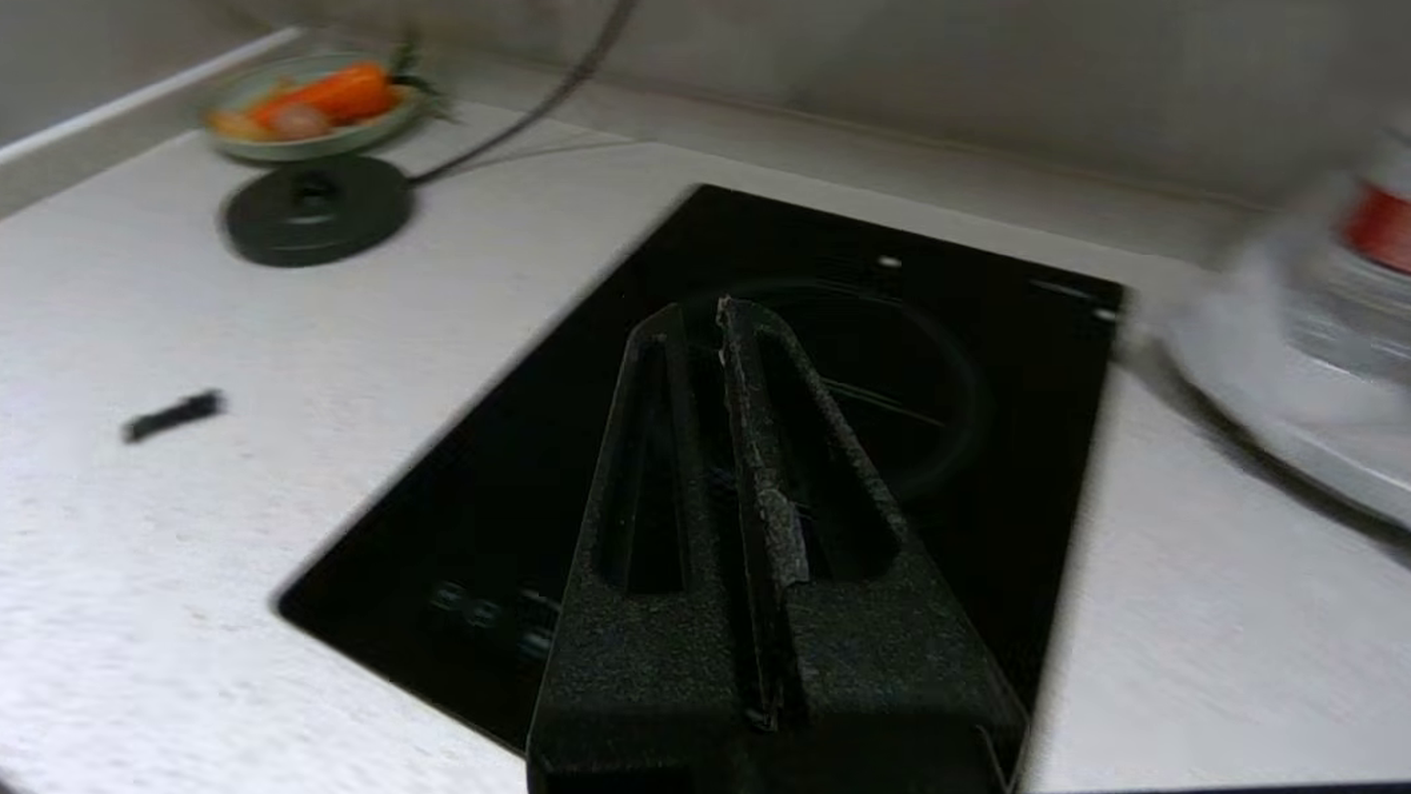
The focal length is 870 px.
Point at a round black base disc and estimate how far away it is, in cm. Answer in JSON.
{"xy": [328, 206], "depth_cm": 61.0}
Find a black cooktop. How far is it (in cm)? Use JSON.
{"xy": [956, 335], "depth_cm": 50.7}
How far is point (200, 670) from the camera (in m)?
0.358
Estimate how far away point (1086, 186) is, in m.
0.603
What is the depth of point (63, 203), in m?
0.659
